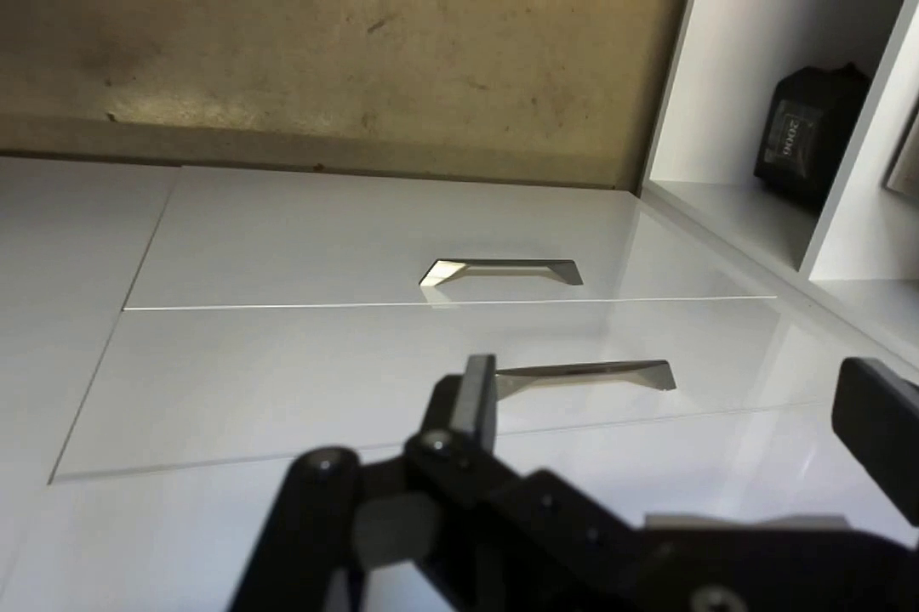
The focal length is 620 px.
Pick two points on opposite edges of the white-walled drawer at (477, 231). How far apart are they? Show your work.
Actual size ≈ 63.7 cm
Edges: (154, 237), (672, 229)
Apparent size = √((672 - 154)² + (237 - 229)²) = 518 px
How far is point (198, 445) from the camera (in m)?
0.374
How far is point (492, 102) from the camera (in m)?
1.032
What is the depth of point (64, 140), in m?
0.858
